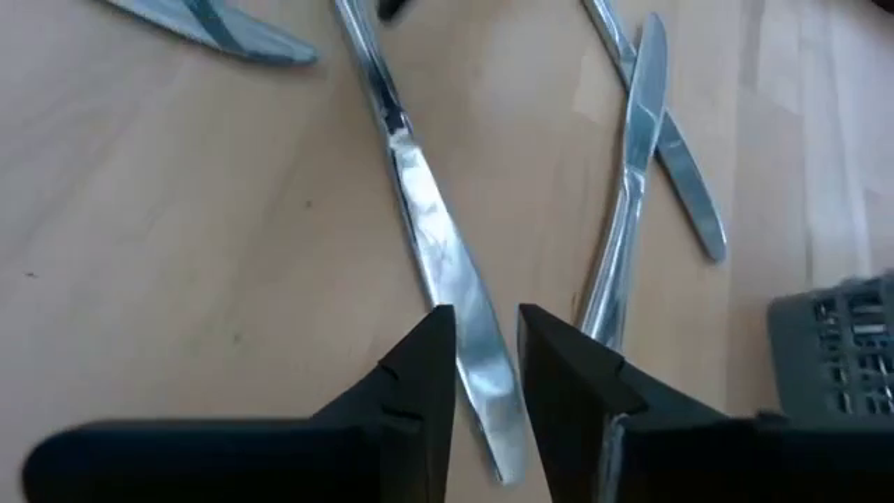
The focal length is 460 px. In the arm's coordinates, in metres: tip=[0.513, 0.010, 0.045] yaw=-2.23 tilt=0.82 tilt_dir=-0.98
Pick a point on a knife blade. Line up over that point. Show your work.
Knife blade: at (447, 281)
Where the gripper would land: (437, 359)
Offset right in the image ≈ 0.002 m
Offset up in the image ≈ 0.025 m
Image right, in the arm's axes = (cos(yaw), sin(yaw)) = (cos(-2.23), sin(-2.23)) = (-0.612, -0.790)
Image up, in the arm's axes = (-sin(yaw), cos(yaw)) = (0.790, -0.612)
Move = offset right * image right + offset up * image up = 0.002 * (-0.612, -0.790) + 0.025 * (0.790, -0.612) = (0.019, -0.017) m
Target = tip + move = (0.513, 0.010) + (0.019, -0.017) = (0.532, -0.007) m
Length of the move = sqrt(0.019^2 + (-0.017)^2) = 0.025 m
Lined up before moving (within 0.02 m)? 0.025 >= 0.02, so no
